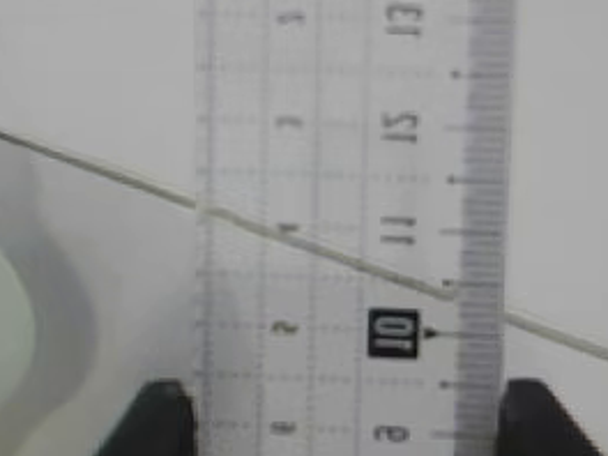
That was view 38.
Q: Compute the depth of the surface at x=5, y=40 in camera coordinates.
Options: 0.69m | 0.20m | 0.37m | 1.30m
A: 0.37m
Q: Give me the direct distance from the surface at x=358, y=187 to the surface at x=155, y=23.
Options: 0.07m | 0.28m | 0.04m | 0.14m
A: 0.28m
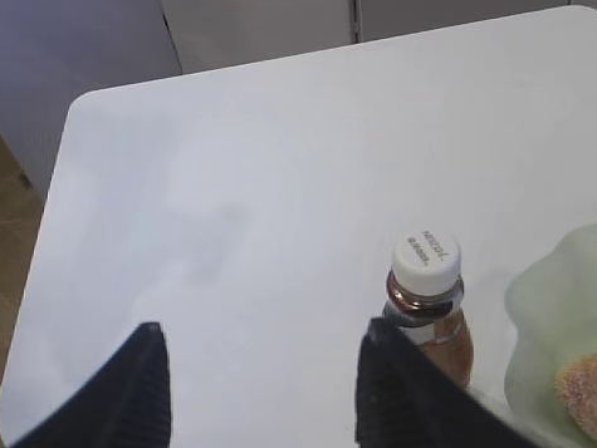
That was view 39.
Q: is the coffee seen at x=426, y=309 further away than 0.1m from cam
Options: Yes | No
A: Yes
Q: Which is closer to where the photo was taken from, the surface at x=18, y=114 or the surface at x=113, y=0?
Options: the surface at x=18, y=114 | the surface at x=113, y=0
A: the surface at x=113, y=0
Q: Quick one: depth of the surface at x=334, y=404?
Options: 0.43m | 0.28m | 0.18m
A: 0.43m
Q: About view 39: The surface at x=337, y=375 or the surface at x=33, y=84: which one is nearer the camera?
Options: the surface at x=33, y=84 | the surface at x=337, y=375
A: the surface at x=337, y=375
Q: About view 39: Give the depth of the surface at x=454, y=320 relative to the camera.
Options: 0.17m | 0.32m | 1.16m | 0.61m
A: 0.32m
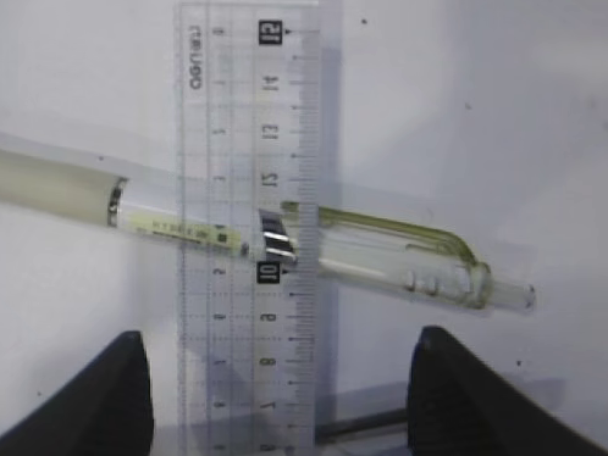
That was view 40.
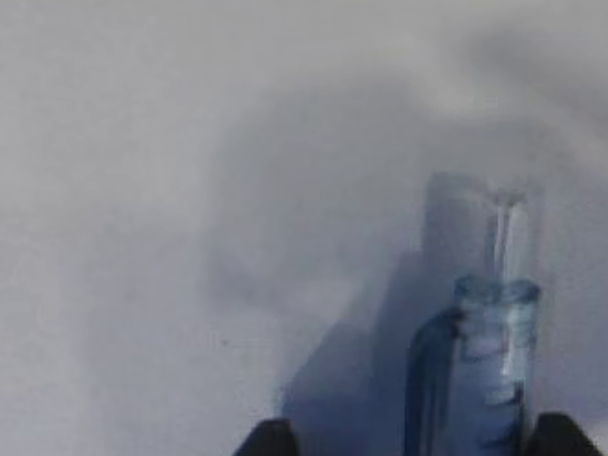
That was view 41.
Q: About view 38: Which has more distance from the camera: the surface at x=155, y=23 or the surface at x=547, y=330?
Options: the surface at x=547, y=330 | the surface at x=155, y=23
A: the surface at x=155, y=23
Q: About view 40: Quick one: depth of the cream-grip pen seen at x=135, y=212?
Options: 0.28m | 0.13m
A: 0.13m
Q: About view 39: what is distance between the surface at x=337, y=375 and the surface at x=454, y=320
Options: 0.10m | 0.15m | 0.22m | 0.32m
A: 0.15m
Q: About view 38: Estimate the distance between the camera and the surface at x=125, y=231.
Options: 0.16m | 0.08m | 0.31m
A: 0.31m
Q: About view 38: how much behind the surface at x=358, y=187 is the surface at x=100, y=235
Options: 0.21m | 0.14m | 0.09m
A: 0.21m
